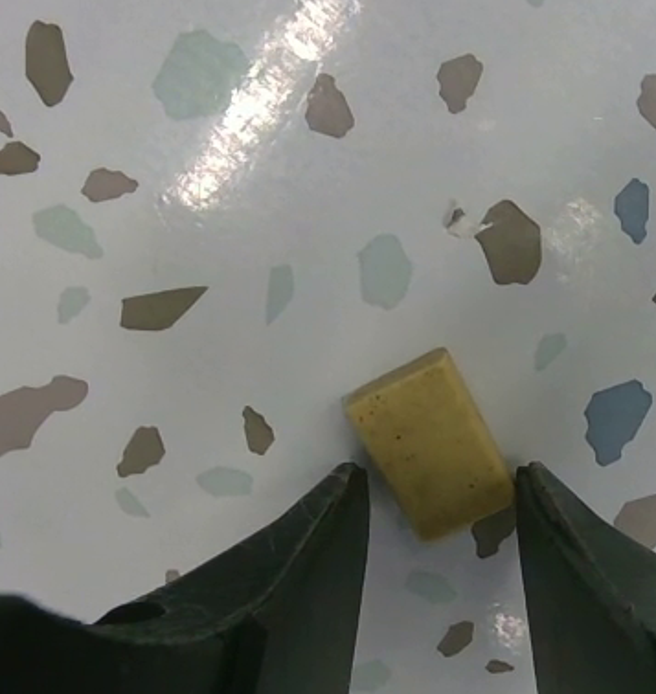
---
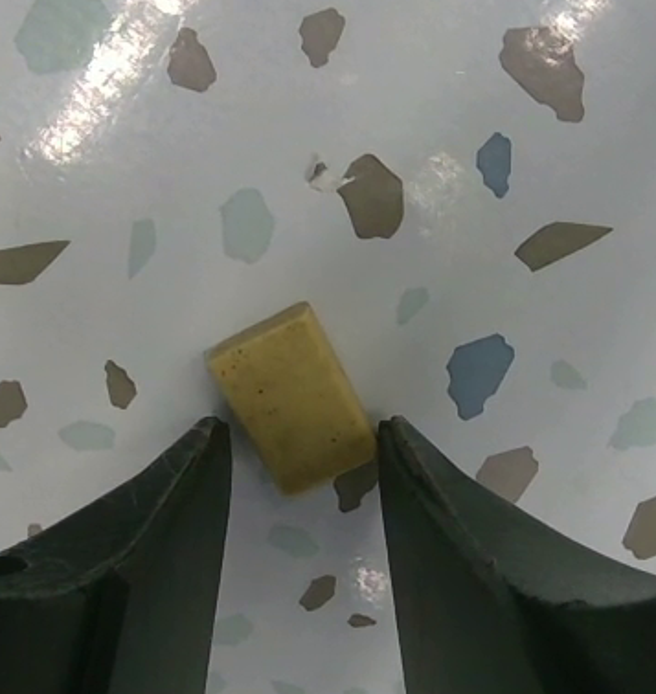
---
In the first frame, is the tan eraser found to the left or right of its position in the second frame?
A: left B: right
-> B
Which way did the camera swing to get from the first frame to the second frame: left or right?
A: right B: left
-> A
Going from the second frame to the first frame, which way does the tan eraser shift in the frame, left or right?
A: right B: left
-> A
